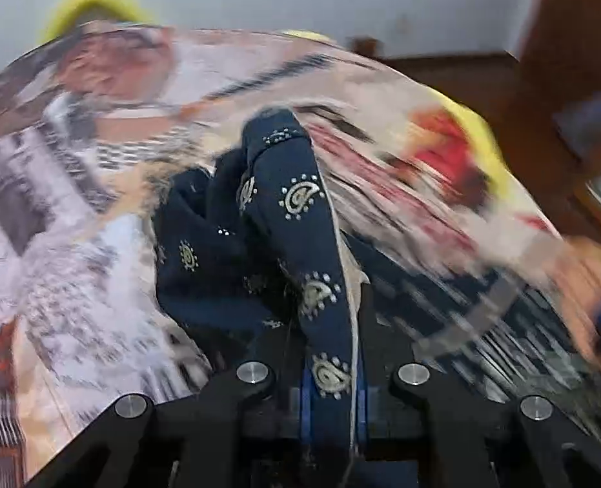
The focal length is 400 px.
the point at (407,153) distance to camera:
449 mm
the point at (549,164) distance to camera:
1356 mm
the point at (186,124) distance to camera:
489 mm
